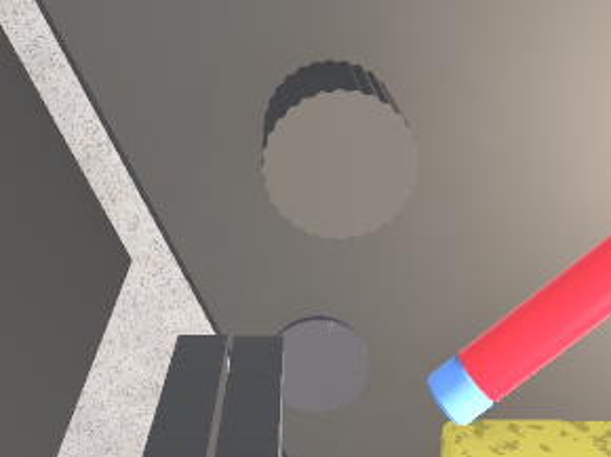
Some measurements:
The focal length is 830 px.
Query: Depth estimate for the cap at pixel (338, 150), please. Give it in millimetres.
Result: Roughly 155 mm.
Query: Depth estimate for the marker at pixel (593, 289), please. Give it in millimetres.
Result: Roughly 185 mm.
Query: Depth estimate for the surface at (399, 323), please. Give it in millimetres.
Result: Roughly 201 mm.
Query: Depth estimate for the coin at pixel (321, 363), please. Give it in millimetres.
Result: Roughly 202 mm.
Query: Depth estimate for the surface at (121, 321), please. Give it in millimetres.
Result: Roughly 1224 mm.
